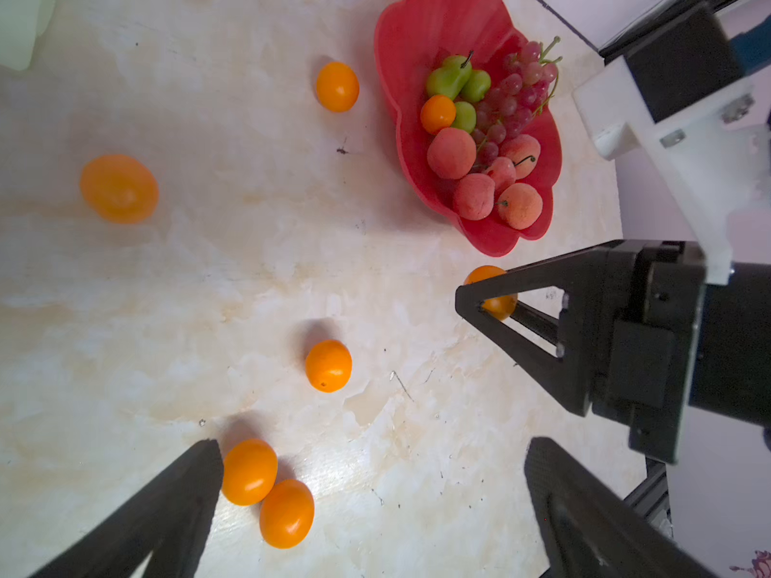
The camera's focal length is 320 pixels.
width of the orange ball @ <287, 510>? 32 millimeters
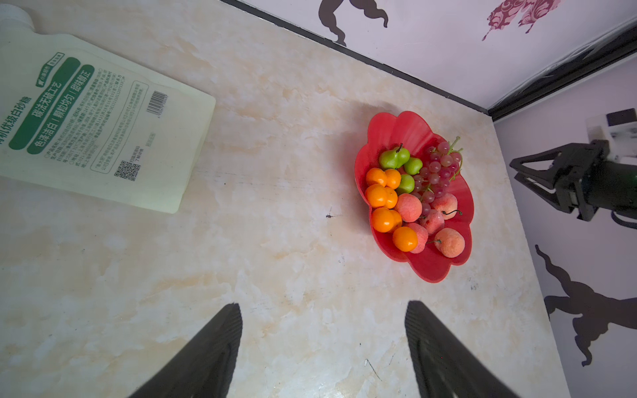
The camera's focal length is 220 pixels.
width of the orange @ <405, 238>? 34 millimeters
